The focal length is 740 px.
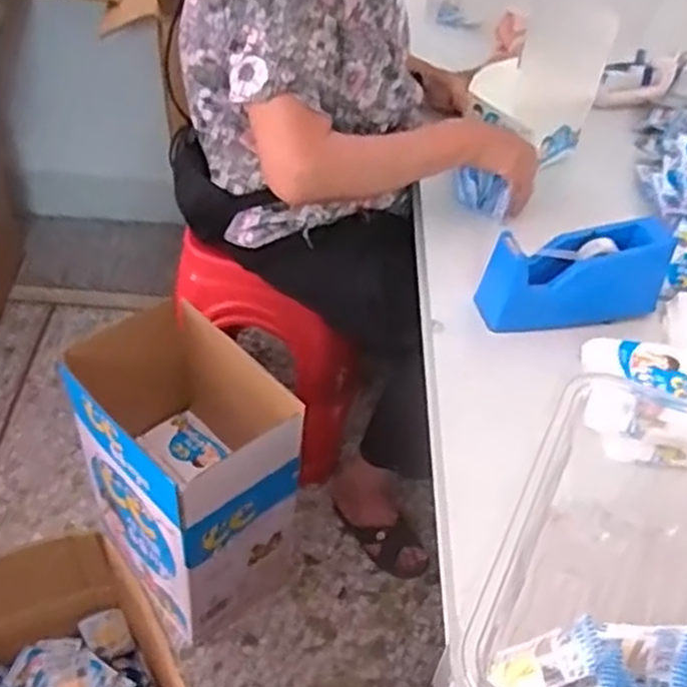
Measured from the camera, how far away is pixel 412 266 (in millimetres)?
1114

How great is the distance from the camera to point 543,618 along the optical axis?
613mm

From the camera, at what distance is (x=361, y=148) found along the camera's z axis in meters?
0.99

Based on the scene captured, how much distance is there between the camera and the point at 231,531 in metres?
1.08

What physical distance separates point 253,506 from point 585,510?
51.8cm

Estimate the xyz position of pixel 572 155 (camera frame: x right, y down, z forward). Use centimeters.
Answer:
(33.6, -26.6, 121.9)

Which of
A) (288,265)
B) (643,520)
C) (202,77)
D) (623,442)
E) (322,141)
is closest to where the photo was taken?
(643,520)

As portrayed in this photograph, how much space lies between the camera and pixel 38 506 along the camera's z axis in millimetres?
1418

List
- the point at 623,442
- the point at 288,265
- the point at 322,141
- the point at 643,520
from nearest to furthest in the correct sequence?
1. the point at 643,520
2. the point at 623,442
3. the point at 322,141
4. the point at 288,265

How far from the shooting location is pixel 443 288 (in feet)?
3.22

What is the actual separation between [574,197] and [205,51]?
542mm

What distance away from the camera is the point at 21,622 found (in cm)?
97.6

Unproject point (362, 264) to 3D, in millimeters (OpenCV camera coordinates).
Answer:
(23, -106, 1139)

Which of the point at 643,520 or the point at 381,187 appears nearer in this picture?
the point at 643,520

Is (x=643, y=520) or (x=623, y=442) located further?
(x=623, y=442)

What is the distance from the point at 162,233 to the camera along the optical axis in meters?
2.06

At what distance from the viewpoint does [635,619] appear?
63.2cm

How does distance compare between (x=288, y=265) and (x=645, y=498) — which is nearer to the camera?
(x=645, y=498)

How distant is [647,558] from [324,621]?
29.92 inches

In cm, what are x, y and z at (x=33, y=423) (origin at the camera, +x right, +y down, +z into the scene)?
(-69.8, 18.1, 159.2)

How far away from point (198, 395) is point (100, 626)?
1.549 ft

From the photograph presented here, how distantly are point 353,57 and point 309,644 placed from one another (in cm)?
93.1

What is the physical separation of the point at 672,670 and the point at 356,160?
0.69m
